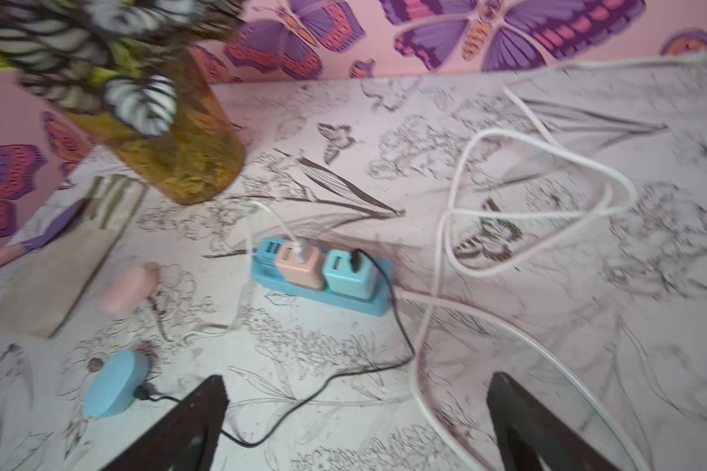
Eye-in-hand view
Relative to the gripper, how far over to the left or right is the pink charger in metres? No need to be exact. Just the number. Positive means right. -0.05
How far must the arm move sideways so the gripper is aligned with the strip in metres? No need to be exact. Just the number. Use signs: + is right. -0.10
How far does the arm still need to advance before the fingertips are even with the blue charger cube in metres? No need to be exact. Just the number. 0.13
how far forward must the claw go to be level with the pink charger
Answer in metres. No need to be exact. Just the number. 0.14
How much approach distance remains between the fingertips and the strip in metres? No need to be exact. Just the number. 0.18
